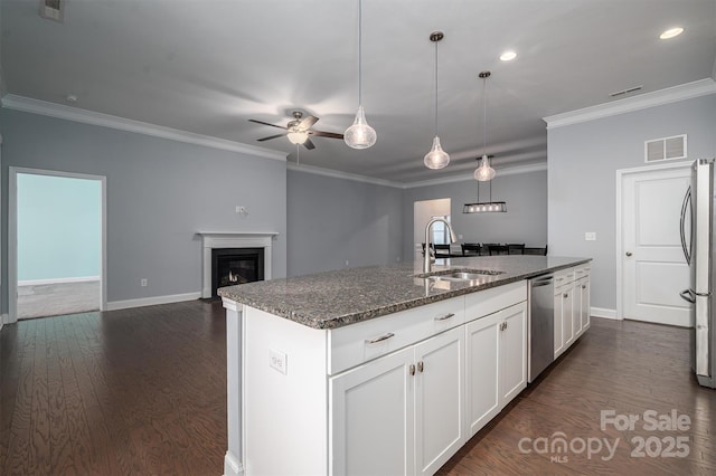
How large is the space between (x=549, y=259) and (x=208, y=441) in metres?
3.28

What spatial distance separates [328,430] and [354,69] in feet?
10.6

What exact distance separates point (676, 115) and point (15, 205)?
8049 millimetres

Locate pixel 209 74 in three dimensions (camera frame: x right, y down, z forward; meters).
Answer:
(-1.54, -1.70, 3.38)

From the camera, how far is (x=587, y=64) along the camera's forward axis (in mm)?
3191

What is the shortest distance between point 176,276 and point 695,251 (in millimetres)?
6210

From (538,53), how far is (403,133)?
2516 mm

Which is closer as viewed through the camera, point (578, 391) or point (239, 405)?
point (239, 405)

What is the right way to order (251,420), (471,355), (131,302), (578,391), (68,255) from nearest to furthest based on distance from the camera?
(251,420)
(471,355)
(578,391)
(131,302)
(68,255)

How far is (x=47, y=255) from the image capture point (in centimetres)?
752

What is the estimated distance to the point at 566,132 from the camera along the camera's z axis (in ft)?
15.0

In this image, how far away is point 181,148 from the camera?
5.32m

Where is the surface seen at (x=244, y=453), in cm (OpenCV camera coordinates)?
(-50, 95, 144)

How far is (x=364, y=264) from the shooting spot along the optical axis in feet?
29.4

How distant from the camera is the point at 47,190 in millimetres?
7434

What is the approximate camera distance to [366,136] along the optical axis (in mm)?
2623

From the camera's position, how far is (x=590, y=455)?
1661mm

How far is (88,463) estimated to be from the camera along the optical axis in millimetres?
1602

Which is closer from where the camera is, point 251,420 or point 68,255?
point 251,420

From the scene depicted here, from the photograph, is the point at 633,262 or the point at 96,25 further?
the point at 633,262

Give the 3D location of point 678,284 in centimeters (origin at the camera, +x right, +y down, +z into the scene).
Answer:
(380, 55, 386)

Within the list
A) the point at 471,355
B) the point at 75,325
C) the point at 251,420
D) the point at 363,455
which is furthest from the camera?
the point at 75,325

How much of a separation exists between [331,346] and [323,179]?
7.31 metres
